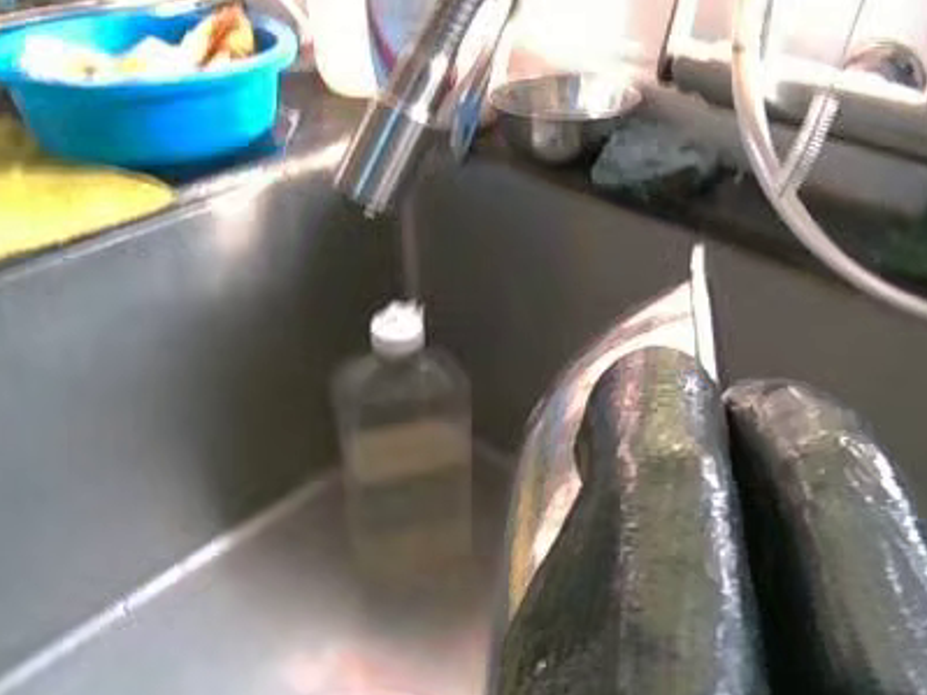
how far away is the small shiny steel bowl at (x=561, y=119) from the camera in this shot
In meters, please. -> 0.515 m
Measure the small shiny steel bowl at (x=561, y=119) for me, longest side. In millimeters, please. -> 79 mm
